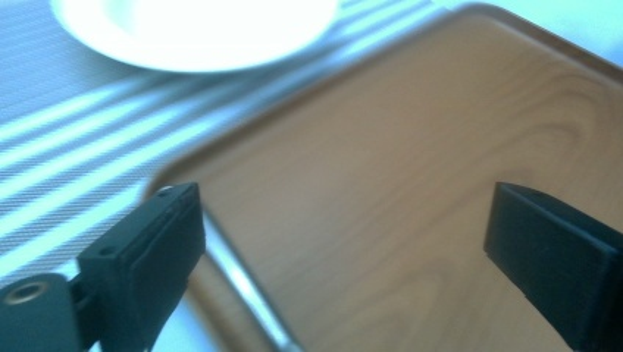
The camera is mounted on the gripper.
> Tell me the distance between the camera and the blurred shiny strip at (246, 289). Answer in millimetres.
158 mm
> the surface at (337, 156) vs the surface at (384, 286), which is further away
The surface at (337, 156)
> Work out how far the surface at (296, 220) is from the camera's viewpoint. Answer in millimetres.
181 mm
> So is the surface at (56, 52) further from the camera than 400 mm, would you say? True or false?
False
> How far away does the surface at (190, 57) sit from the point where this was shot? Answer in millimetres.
208 mm
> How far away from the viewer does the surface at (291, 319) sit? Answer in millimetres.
153 mm
